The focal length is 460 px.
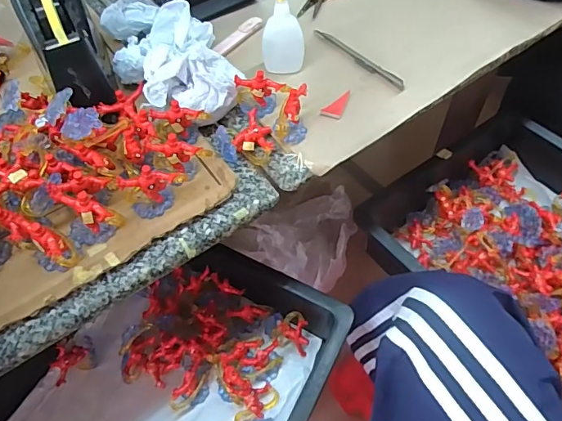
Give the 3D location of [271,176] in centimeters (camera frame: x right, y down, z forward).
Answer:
(-1.1, -3.4, 43.8)

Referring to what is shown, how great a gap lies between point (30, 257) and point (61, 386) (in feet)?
0.841

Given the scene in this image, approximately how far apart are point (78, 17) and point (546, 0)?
556mm

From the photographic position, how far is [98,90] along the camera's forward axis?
43.5cm

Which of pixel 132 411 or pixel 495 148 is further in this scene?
pixel 495 148

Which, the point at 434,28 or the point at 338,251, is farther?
the point at 338,251

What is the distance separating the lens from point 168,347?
0.544 metres

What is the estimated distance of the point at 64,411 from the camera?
55.4 cm

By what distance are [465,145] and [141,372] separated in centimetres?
54.8

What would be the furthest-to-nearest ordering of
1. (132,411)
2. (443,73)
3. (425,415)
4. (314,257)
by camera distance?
1. (314,257)
2. (132,411)
3. (443,73)
4. (425,415)

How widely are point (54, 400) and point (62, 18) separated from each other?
0.444m

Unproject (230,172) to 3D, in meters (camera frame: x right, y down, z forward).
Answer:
(-0.049, -0.037, 0.424)

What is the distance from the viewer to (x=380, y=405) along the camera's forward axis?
0.401 m

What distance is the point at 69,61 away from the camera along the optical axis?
401mm

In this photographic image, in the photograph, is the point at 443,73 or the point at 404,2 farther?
the point at 404,2

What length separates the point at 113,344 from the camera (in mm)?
584

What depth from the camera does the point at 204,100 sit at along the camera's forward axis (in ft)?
1.437

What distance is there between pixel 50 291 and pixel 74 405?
0.866 ft

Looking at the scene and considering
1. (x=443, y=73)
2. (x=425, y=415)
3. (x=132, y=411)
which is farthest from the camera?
(x=132, y=411)

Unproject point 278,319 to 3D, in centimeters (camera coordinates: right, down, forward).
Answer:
(-0.6, 13.2, 58.6)

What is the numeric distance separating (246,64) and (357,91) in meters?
0.139

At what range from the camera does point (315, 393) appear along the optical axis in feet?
1.576

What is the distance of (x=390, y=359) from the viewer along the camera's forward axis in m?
0.387
